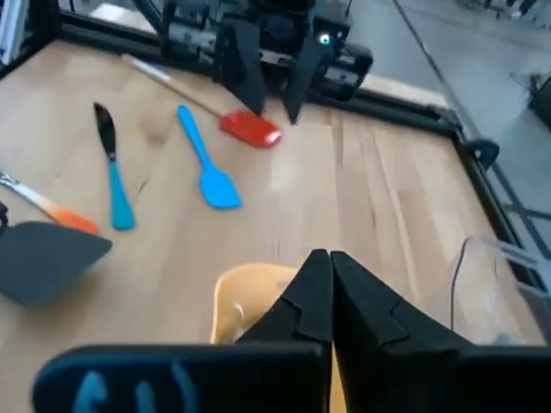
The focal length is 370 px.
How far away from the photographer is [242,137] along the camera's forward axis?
534 mm

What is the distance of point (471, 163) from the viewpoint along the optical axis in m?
0.611

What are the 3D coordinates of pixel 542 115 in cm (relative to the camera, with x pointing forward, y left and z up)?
(306.1, -230.9, 78.9)

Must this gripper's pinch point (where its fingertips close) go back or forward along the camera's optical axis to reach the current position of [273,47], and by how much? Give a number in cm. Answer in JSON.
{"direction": "forward", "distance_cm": 20.6}

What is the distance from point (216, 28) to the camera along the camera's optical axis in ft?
1.004

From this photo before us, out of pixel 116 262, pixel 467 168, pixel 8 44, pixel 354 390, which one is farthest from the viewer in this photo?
pixel 467 168

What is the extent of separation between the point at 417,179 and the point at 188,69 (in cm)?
41.8

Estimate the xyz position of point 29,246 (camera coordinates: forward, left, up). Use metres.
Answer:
(0.335, 0.214, -0.035)

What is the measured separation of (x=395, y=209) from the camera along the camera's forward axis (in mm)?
506

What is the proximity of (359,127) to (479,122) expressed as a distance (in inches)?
99.57

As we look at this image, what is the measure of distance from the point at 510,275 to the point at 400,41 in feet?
11.642

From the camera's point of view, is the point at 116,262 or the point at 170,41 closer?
the point at 170,41

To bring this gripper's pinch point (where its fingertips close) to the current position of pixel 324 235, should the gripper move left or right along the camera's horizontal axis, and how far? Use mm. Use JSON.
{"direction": "right", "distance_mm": 42}

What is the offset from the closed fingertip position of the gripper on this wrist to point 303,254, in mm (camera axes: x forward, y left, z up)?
(308, -15, -35)

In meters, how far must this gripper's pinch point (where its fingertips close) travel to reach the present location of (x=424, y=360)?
0.061

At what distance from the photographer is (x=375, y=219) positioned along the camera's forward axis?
0.482 m

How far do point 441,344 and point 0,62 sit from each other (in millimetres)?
670

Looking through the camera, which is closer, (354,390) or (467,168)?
(354,390)

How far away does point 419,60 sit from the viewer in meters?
3.246

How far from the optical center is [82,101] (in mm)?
520

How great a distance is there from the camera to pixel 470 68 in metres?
3.452

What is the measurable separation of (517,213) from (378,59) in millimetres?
1674

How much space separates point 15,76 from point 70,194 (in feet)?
0.815

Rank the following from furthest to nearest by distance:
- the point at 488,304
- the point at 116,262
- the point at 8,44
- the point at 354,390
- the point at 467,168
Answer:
the point at 467,168 > the point at 8,44 > the point at 488,304 > the point at 116,262 > the point at 354,390

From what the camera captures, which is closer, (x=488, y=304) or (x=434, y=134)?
(x=488, y=304)

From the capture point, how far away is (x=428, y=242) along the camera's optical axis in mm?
472

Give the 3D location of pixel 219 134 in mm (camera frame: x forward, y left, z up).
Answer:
(535, 78, 102)
